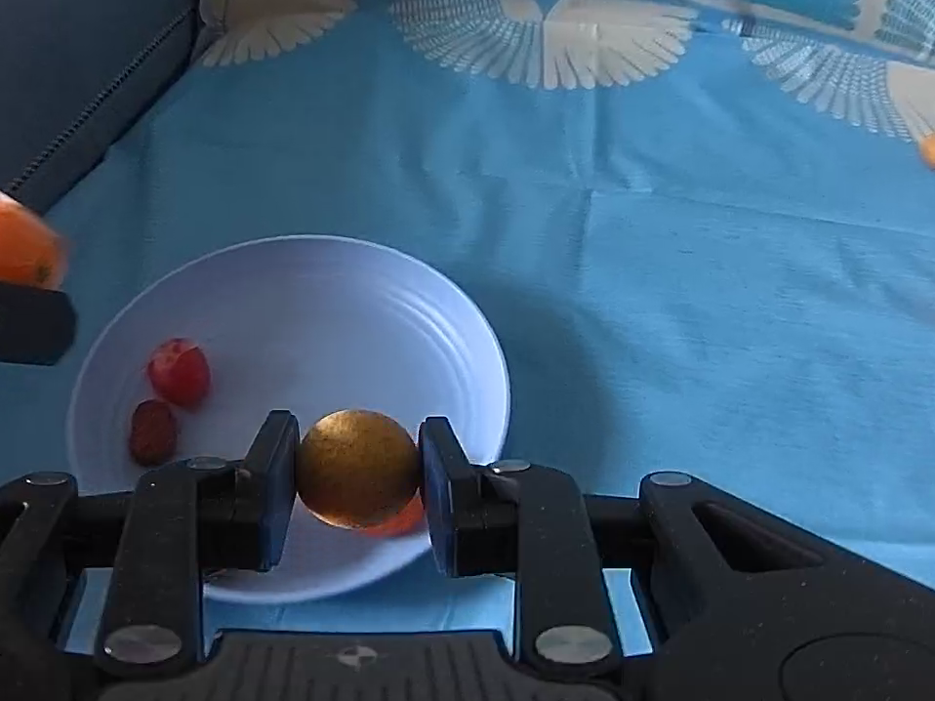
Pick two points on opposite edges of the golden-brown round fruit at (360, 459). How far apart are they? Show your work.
Real size: about 2.3 cm
Endpoints: (360, 409), (360, 533)
Size in pixels = 533 - 409 = 124 px
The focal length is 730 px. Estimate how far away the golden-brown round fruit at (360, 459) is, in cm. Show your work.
Depth = focal length * real size / size in pixels = 730 * 2.3 / 124 = 13.5 cm
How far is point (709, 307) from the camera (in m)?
0.357
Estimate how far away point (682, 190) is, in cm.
42.2
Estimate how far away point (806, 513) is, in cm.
26.3
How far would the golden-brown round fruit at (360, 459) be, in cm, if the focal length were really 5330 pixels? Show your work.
Depth = focal length * real size / size in pixels = 5330 * 2.3 / 124 = 98.9 cm
